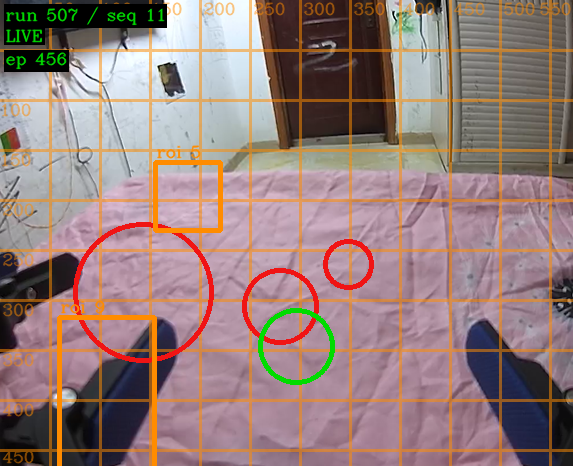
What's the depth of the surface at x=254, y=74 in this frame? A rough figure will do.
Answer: 2.5 m
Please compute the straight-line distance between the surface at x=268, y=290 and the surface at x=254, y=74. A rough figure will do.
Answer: 2.6 m
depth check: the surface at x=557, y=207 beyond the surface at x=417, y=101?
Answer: No
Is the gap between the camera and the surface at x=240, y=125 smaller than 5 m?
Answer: Yes
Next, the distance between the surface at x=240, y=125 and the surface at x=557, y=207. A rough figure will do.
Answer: 2.7 m
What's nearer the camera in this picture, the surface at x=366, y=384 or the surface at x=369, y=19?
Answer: The surface at x=366, y=384
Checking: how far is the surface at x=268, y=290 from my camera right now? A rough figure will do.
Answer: 0.2 m
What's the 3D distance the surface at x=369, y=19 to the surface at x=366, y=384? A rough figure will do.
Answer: 2.6 m
